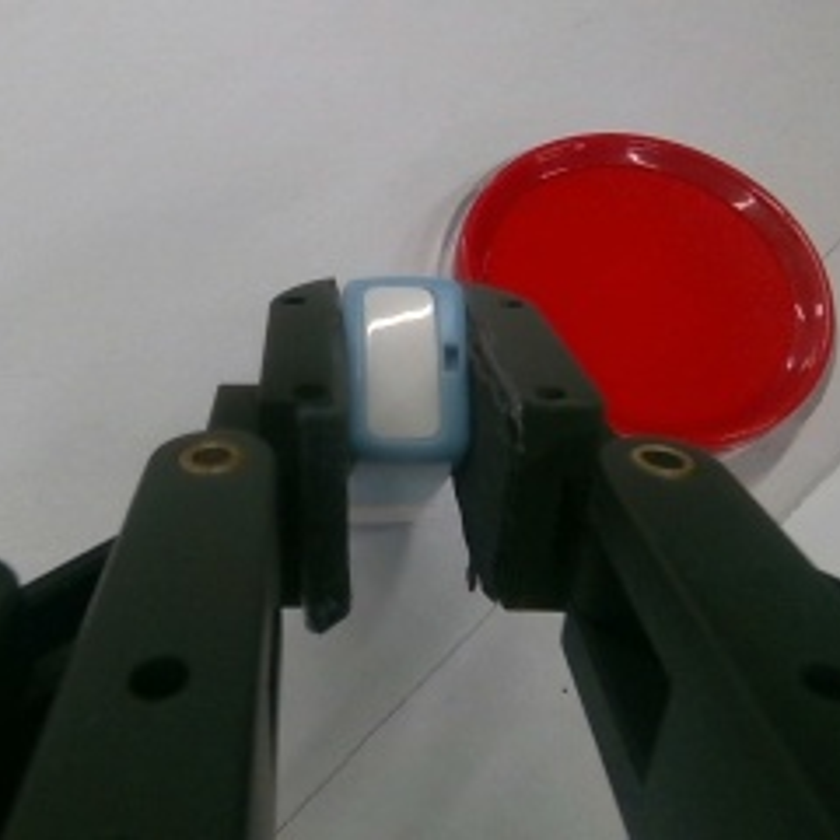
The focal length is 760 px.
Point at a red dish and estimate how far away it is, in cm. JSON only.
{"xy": [656, 288], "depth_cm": 15.2}
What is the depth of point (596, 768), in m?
0.13
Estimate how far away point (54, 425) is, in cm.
14.9
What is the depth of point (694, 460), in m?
0.08
